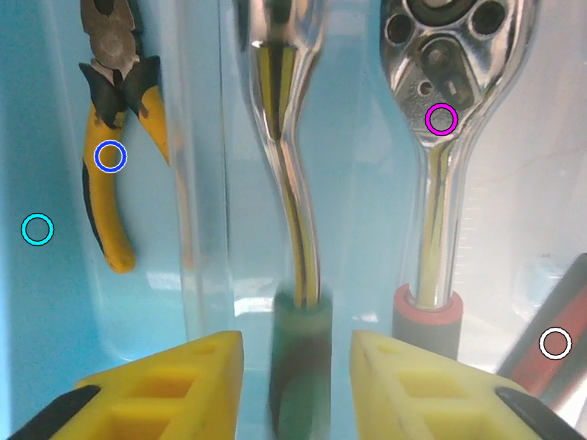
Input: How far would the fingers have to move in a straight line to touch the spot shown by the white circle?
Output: 6.5 cm
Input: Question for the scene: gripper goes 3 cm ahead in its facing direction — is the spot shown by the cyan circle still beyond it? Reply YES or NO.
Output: YES
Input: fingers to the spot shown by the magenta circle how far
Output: 6.5 cm
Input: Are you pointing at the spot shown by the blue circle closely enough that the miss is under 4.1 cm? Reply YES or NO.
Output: NO
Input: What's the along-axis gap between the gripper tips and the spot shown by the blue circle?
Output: 8.8 cm
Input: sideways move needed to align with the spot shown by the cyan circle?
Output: 11.2 cm to the left
